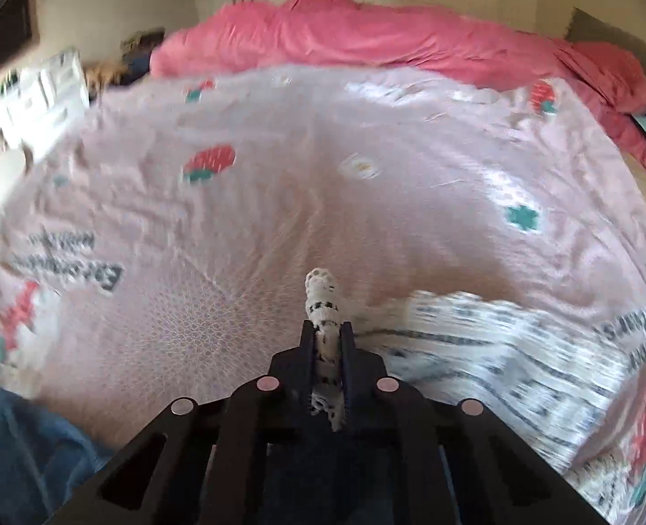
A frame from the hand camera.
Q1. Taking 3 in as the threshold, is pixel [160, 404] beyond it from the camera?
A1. Yes.

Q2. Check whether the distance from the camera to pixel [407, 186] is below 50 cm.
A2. Yes.

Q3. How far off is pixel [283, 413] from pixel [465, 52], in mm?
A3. Around 684 mm.

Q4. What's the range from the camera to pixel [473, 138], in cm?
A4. Around 26 cm.

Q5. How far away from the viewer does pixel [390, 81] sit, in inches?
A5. Around 14 in.

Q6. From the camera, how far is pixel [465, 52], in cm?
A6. Around 41 cm.

